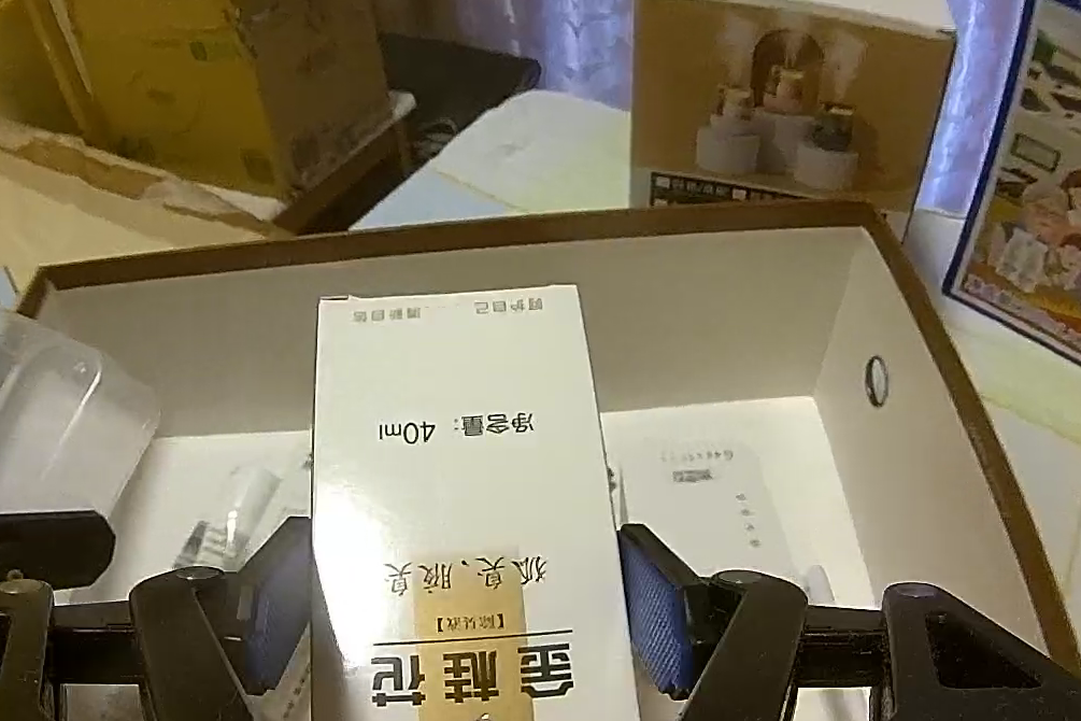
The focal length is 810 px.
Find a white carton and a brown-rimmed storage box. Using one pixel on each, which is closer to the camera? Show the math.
White carton: at (471, 634), depth ≈ 12.3 cm
Brown-rimmed storage box: at (788, 327), depth ≈ 32.5 cm
Compare the depths: 12.3 < 32.5
Closer: white carton
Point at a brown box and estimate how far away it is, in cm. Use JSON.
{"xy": [227, 36], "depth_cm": 92.2}
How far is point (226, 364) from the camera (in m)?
0.342
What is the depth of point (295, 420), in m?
0.370
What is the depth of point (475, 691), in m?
0.118
